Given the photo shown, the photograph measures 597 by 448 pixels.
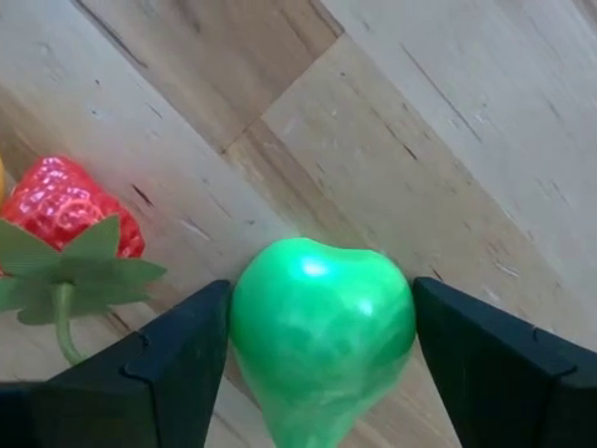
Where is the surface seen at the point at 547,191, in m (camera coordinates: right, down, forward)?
(0.060, -0.008, 0.097)

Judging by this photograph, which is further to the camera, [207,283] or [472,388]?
[207,283]

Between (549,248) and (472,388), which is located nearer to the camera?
(472,388)

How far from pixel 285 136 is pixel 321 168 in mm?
11

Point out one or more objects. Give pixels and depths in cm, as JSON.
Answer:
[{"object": "small green fruit", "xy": [319, 325], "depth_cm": 8.7}, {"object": "red strawberry", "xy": [71, 218], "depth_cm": 7.3}]

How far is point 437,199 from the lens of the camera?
98mm

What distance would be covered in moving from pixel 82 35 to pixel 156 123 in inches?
1.00

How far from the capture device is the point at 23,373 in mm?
109

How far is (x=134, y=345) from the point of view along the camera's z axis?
6.7cm

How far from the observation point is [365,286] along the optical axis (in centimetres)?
9.1

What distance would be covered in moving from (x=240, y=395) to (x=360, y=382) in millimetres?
37

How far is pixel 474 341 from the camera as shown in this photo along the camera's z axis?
0.254 ft

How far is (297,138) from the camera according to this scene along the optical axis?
0.095m

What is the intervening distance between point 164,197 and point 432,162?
65 mm

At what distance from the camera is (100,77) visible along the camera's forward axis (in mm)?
92

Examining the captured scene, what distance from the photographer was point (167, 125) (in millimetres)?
94

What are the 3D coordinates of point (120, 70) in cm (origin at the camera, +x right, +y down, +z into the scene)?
(-4.1, -3.6, 9.2)
